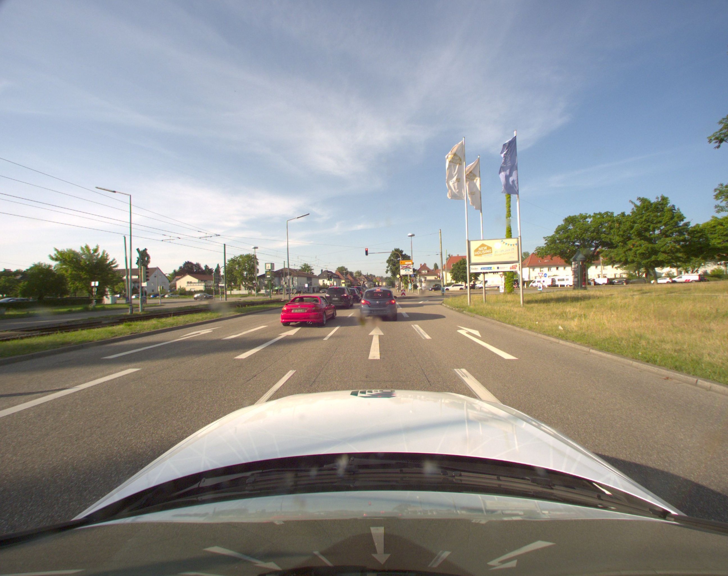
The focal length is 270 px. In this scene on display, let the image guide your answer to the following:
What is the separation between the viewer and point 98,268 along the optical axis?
4718 centimetres

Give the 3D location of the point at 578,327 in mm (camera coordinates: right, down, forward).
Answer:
(6668, 1295, 8662)

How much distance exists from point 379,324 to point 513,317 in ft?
19.5

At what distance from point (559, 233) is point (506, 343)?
189ft

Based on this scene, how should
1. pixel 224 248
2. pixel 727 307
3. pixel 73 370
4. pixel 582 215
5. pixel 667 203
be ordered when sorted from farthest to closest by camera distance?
pixel 582 215
pixel 224 248
pixel 667 203
pixel 727 307
pixel 73 370

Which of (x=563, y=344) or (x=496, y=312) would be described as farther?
(x=496, y=312)

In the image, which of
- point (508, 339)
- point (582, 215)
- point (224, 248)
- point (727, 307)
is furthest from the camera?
point (582, 215)

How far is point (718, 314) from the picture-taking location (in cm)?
1103

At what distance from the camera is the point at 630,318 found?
1046cm

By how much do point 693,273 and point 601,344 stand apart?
99694 millimetres

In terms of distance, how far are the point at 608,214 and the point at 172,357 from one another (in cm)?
6496

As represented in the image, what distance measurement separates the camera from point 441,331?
9262 mm

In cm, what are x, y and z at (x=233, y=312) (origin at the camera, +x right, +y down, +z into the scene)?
(-781, 150, 1572)

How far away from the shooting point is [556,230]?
5603cm

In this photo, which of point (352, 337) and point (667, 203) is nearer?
point (352, 337)

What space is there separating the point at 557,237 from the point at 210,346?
59722mm

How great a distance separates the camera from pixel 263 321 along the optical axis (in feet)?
42.0

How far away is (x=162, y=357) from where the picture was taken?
6.19m

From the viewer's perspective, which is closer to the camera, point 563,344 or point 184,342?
point 563,344

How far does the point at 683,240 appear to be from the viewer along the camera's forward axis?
33017mm

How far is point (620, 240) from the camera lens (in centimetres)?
3637

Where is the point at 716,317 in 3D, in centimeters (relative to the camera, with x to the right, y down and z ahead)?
(1309, 116, 1026)

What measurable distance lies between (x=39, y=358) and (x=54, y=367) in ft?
4.55
